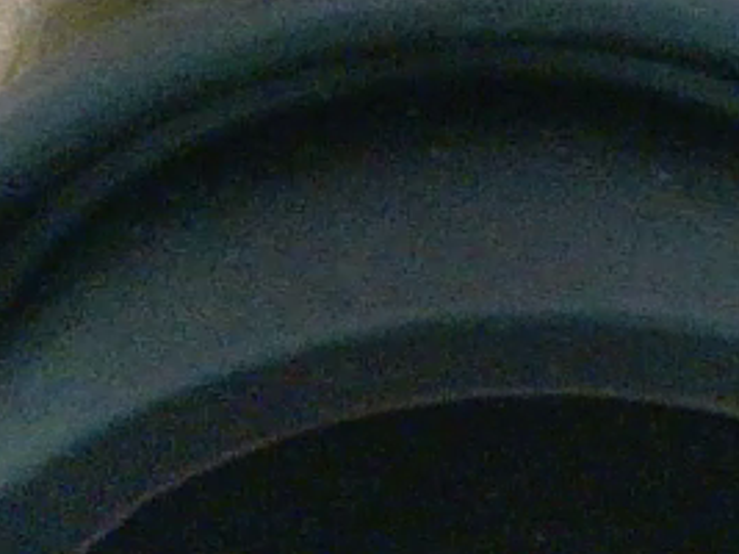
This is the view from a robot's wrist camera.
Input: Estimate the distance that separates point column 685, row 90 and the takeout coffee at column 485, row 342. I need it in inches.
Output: 0.9 inches.
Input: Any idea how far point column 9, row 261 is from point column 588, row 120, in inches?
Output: 1.5 inches.
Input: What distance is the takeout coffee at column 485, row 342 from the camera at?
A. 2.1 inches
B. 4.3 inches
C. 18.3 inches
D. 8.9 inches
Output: A
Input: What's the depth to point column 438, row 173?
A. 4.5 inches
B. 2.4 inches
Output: B
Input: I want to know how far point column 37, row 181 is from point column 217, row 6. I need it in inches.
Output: 0.6 inches.
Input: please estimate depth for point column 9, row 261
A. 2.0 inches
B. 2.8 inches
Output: B
